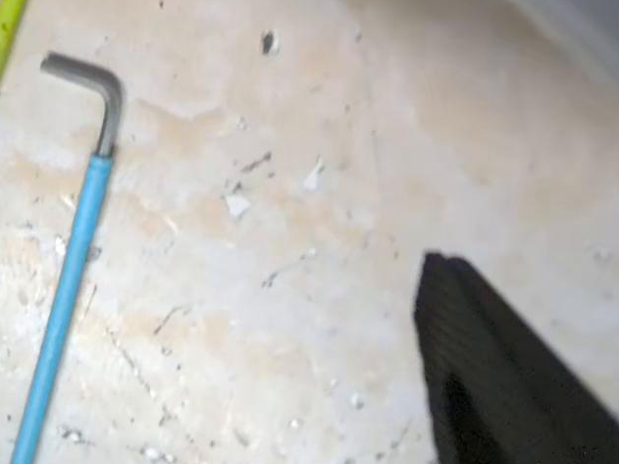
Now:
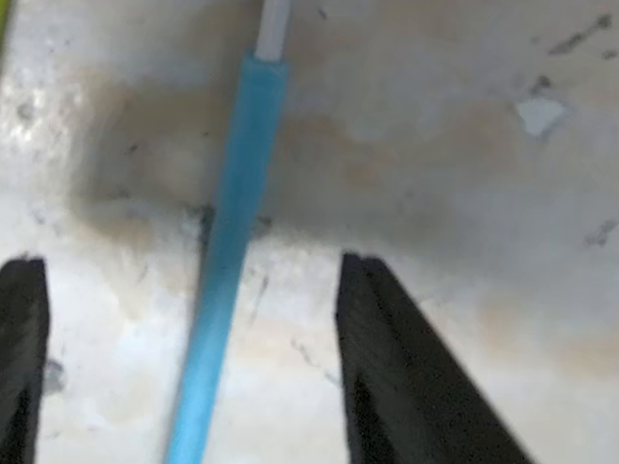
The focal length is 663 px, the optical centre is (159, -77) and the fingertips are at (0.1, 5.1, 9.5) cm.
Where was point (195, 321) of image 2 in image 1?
[55, 306]
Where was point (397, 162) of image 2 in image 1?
[166, 223]
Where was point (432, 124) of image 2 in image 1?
[183, 203]
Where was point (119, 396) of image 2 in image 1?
[12, 353]
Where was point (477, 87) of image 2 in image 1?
[206, 185]
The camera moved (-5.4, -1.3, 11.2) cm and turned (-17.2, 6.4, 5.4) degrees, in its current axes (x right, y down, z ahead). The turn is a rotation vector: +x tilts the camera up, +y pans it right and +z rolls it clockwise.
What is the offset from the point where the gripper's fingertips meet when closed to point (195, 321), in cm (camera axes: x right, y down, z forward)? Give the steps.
Match in image 1: (55, 306)
Lens distortion: small
Corrected for the turn = (55, 306) rotated by (17.2, -6.4, -5.4) degrees = (18, 89)
Shift in y = 89 − 321 = -232 px
Pixels from centre = 89 − (-77) = 166 px
Depth = (focal length × move down − pixels from centre × move ahead) / shift = (663 × (-1.3) − 166 × 11.2) / (-232) = (-861.9 − 1859.2) / (-232) = -2721.1 / (-232) = 11.7 cm
Right of the camera ≈ 0.6 cm
Down from the camera ≈ 6.6 cm
Offset = (right, down, depth) − fingertips = (0.6, 6.6, 11.7) − (0.1, 5.1, 9.5) = (0.5, 1.5, 2.2) cm
Between the fingers? no
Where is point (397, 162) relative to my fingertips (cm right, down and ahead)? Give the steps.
Match in image 1: (166, 223)
Lens distortion: small
Corrected for the turn = (166, 223) rotated by (17.2, -6.4, -5.4) degrees = (111, 8)
Shift in x = 111 − 397 = -286 px
Pixels from centre = 111 − 159 = -48 px
Depth = (focal length × move right − pixels from centre × move ahead) / shift = (663 × (-5.4) − (-48) × 11.2) / (-286) = (-3580.2 − (-537.6)) / (-286) = -3042.6 / (-286) = 10.6 cm
Right of the camera ≈ 3.8 cm
Down from the camera ≈ 3.6 cm
Offset = (right, down, depth) − fingertips = (3.8, 3.6, 10.6) − (0.1, 5.1, 9.5) = (3.7, -1.5, 1.1) cm
Between the fingers? no
